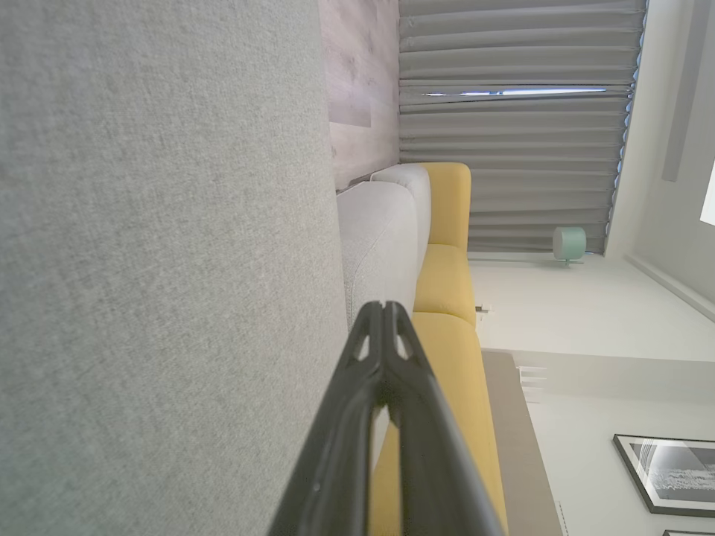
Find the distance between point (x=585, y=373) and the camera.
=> 187.4 centimeters
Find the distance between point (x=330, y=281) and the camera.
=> 34.5 centimeters
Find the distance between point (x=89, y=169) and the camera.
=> 11.5 centimeters
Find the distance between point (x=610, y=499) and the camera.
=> 134.1 centimeters
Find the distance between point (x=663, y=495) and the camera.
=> 129.7 centimeters
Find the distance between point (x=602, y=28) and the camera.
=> 291.5 centimeters
